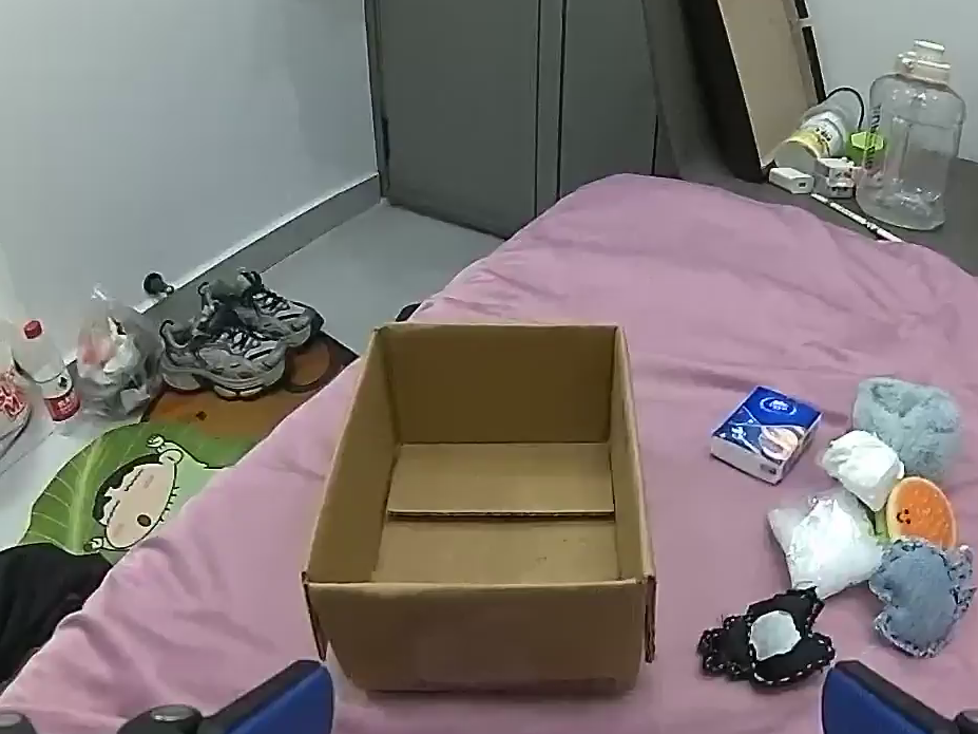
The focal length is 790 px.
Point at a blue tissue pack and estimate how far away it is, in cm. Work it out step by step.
Position in the image: (767, 432)
Endpoints: (730, 415), (803, 451)
Size in the image = √((803 - 730)² + (451 - 415)²) = 81 px
Real size ≈ 5.5 cm
Distance = focal length × real size / size in the image = 790 × 5.5 / 81 = 53.6 cm
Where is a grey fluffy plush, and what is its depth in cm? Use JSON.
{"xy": [914, 418], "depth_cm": 46.5}
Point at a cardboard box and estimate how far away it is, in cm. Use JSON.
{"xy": [480, 537], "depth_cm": 46.4}
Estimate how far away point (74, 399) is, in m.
1.164
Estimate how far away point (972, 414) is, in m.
0.555
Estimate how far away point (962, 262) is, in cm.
79.2
